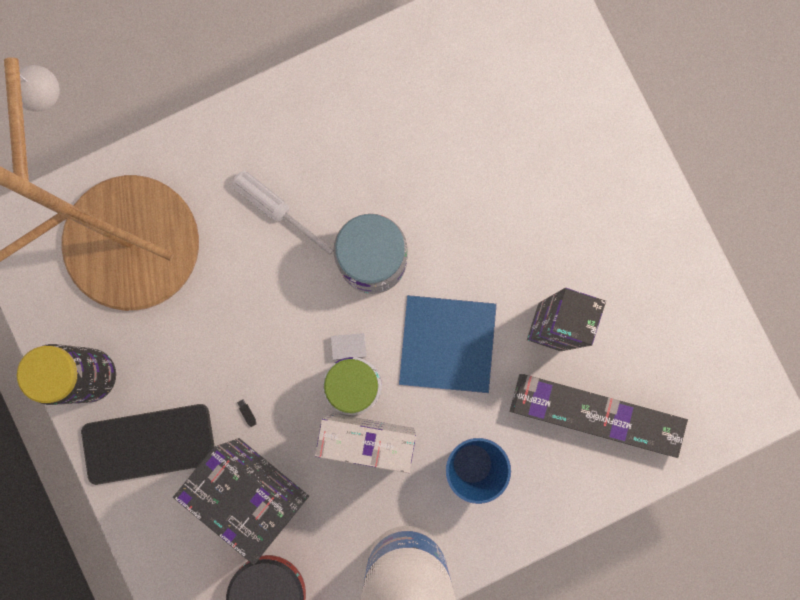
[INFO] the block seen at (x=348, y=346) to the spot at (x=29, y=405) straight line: 0.90 m.
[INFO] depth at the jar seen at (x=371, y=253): 1.07 m.
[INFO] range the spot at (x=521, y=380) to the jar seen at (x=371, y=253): 0.22 m.
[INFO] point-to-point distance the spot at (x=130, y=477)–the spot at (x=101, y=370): 0.13 m.
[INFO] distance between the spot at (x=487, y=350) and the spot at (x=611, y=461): 0.19 m.
